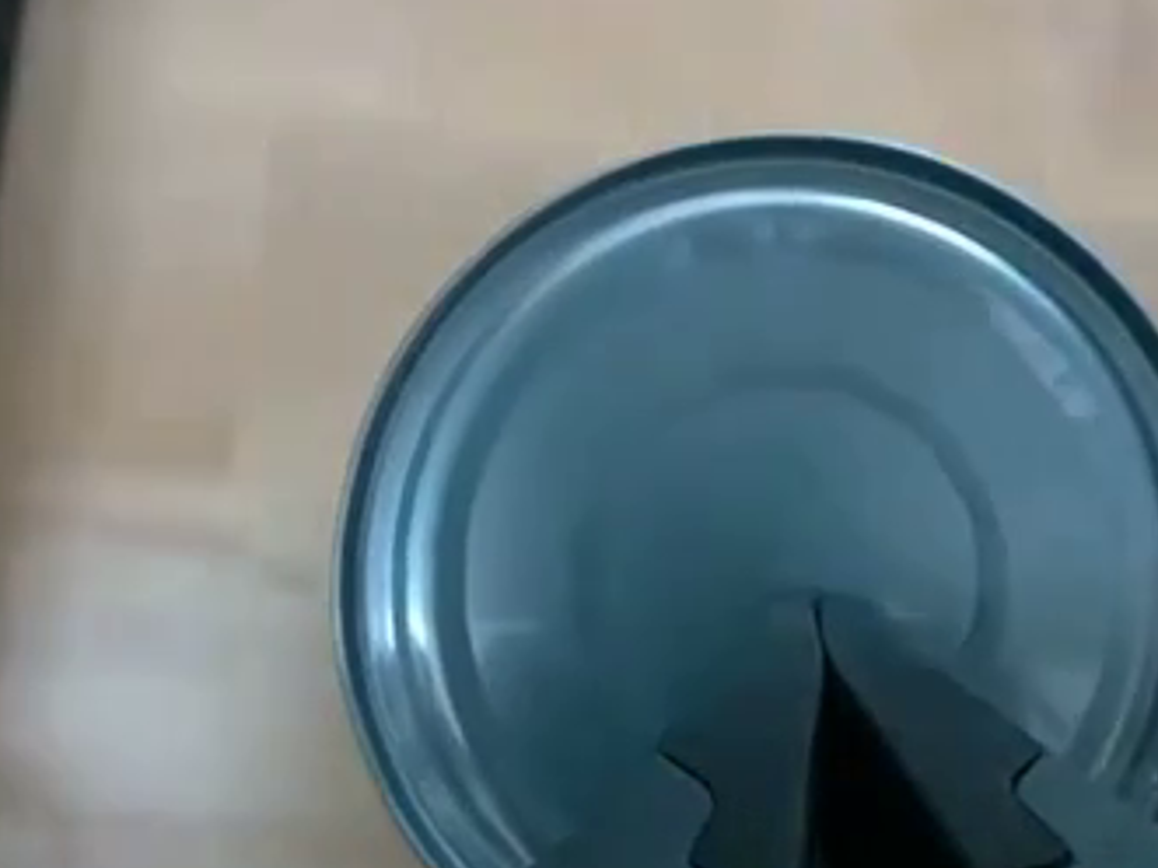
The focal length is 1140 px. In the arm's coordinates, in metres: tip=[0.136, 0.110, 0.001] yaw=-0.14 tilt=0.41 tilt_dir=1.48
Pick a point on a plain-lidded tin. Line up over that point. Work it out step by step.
Plain-lidded tin: pixel (785, 383)
Going straight down, the gripper lands at: (811, 648)
Offset right in the picture ≈ -0.003 m
Offset up in the picture ≈ 0.029 m
Picture right, in the arm's axes = (cos(yaw), sin(yaw)) = (cos(-0.14), sin(-0.14)) = (0.990, -0.140)
Picture up, in the arm's axes = (-sin(yaw), cos(yaw)) = (0.140, 0.990)
Move = offset right × picture right + offset up × picture up = -0.003 × (0.990, -0.140) + 0.029 × (0.140, 0.990) = (0.001, 0.029) m
Target = tip + move = (0.136, 0.110) + (0.001, 0.029) = (0.137, 0.139) m
Distance to move = √(0.001² + 0.029²) = 0.029 m
Lined up before moving (within 0.02 m)? 0.029 ≥ 0.02, so no
